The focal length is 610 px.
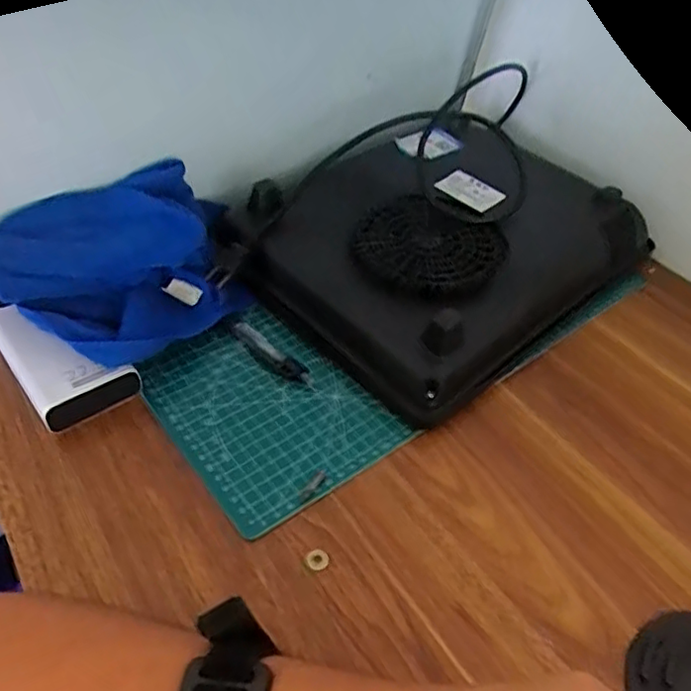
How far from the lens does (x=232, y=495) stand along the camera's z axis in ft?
1.262

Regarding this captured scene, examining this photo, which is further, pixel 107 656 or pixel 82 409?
pixel 82 409

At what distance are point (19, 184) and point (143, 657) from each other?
0.332 metres

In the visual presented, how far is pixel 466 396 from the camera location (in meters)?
0.446

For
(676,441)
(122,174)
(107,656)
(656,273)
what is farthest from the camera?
(656,273)

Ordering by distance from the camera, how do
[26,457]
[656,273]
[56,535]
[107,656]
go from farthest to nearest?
[656,273] > [26,457] > [56,535] > [107,656]

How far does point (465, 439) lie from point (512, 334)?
0.100 meters

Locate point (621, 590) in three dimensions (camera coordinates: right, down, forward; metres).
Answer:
(0.162, 0.144, 0.358)

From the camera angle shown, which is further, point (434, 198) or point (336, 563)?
point (434, 198)

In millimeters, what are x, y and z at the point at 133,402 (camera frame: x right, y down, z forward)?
(-151, 40, 434)

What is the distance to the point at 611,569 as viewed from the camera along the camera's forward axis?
365 mm

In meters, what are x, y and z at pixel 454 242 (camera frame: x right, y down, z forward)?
(0.090, -0.085, 0.502)

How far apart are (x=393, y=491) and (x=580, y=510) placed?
0.392 ft

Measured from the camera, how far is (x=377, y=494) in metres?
0.392

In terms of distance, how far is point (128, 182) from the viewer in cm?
49.4

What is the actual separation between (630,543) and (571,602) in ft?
0.192

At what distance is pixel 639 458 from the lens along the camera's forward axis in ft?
1.396

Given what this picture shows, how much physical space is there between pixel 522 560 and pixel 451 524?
0.046 m

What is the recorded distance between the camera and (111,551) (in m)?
0.356

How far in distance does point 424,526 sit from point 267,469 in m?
0.106

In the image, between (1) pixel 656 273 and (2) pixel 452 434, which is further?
(1) pixel 656 273

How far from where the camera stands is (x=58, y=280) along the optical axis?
43.5cm

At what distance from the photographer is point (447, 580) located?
35.7 centimetres
